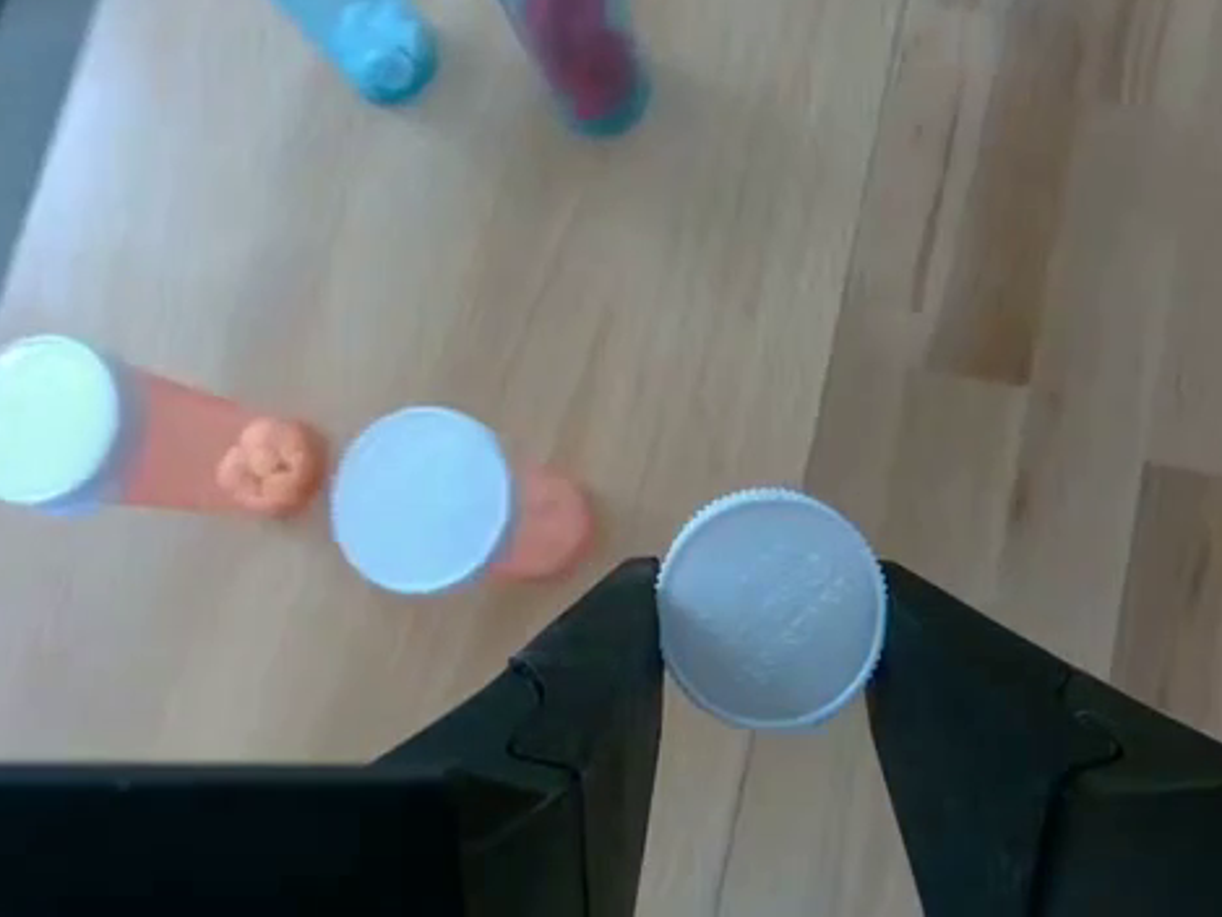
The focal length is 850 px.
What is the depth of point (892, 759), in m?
0.092
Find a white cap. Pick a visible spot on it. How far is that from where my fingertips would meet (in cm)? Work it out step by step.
Where the fingertips would meet: at (777, 602), depth ≈ 11.0 cm
White cap: at (767, 605), depth ≈ 9.5 cm
Ahead = object depth − fingertip depth = 9.5 − 11.0 = -1.5 cm
Right of the fingertips ≈ -0.2 cm
Down from the fingertips ≈ -0.2 cm
Distance = √(ahead² + right² + down²) = √((-1.5)² + (-0.2)² + (-0.2)²) = 1.5 cm
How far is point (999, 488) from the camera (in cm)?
30.7
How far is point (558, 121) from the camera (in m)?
0.187
